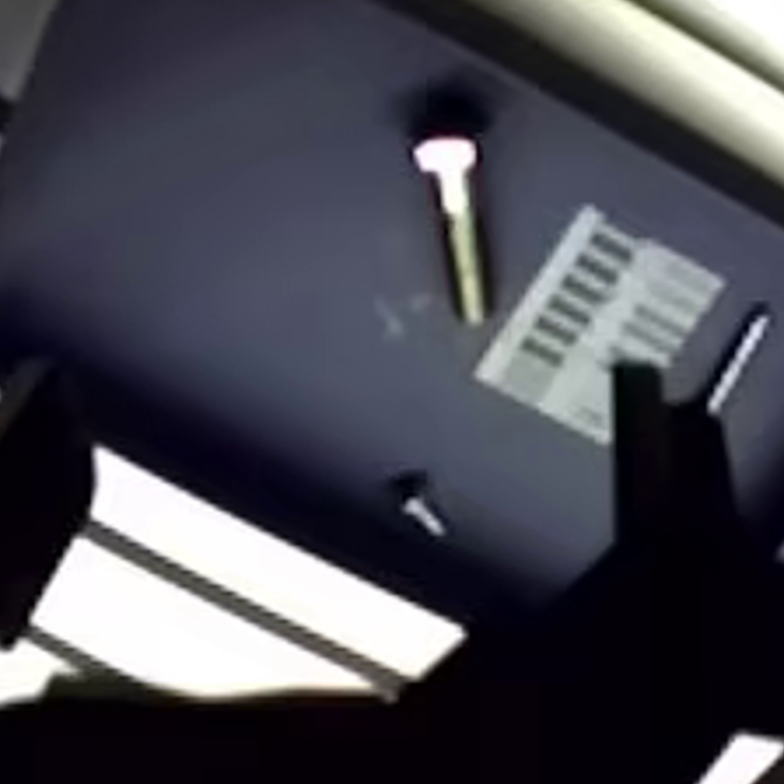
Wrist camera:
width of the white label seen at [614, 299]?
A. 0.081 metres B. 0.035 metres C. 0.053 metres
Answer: B
